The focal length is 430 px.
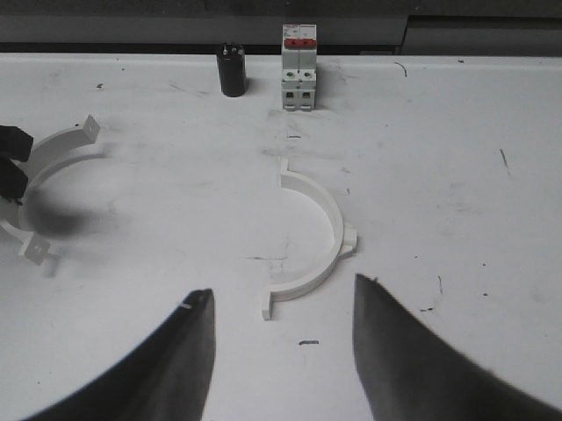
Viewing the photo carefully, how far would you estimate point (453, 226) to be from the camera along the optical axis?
1.274 feet

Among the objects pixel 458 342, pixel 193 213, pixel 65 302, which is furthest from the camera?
pixel 193 213

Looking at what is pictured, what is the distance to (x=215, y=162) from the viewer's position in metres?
0.437

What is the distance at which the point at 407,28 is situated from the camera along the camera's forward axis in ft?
1.668

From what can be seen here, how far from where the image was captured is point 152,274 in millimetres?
367

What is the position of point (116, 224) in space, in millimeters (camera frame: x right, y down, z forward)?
(-148, 23, 396)

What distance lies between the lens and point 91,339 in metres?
0.336

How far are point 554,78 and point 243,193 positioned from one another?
15.10 inches

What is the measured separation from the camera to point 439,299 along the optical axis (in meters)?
0.350

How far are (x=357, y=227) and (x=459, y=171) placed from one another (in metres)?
0.122

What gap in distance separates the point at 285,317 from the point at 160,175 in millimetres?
190

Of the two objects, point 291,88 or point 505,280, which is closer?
point 505,280

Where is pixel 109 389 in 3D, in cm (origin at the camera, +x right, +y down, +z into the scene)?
(-2.7, 3.0, 7.0)

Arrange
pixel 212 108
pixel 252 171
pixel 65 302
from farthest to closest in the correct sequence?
1. pixel 212 108
2. pixel 252 171
3. pixel 65 302

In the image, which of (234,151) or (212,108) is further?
(212,108)

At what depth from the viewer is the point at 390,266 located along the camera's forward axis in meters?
0.368

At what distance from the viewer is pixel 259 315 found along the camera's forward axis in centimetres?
34.7

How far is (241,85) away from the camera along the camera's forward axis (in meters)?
0.481

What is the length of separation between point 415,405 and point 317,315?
0.281 metres

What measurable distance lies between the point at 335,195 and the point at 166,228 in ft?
0.524

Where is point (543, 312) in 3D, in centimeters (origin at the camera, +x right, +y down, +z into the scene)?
(20.8, 8.8, 34.2)

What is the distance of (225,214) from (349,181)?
4.90 inches
